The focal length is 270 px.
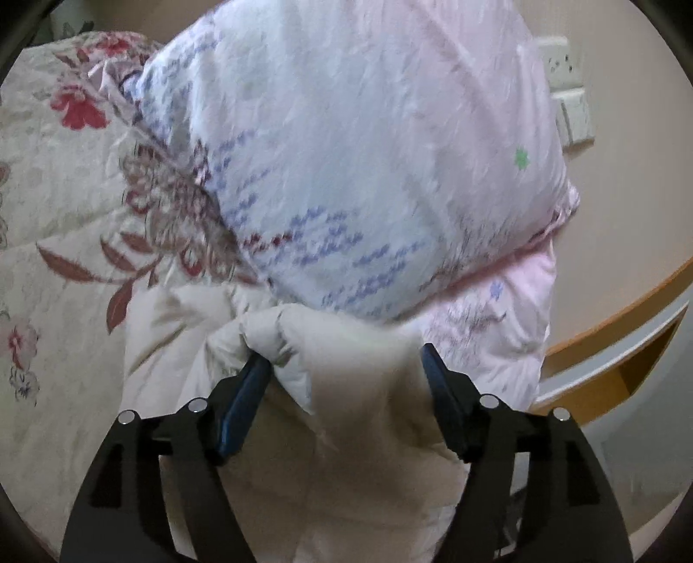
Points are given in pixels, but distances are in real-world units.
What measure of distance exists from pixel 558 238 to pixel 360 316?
0.379m

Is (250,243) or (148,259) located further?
(250,243)

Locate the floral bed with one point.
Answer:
(52, 182)

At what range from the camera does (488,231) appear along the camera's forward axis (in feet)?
0.789

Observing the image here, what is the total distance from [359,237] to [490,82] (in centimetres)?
19.2

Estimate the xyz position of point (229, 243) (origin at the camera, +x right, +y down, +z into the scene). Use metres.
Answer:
(-0.104, -0.034, 0.221)

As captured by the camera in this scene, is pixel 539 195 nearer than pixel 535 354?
Yes

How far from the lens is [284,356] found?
10.6cm

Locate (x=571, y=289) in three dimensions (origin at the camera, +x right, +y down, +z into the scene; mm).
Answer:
(477, 16, 414)

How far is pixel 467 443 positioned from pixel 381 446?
0.079m

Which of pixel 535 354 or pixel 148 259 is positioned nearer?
pixel 148 259

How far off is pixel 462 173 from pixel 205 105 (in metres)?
0.219

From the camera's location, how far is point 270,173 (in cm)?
18.8

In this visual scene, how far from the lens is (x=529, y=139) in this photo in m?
0.188

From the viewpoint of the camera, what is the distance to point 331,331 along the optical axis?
0.118 metres

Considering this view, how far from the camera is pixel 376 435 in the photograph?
0.125 metres

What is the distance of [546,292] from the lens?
0.998ft

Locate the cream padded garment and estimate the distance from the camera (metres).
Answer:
(346,432), 0.119 metres

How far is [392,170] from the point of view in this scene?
195 mm
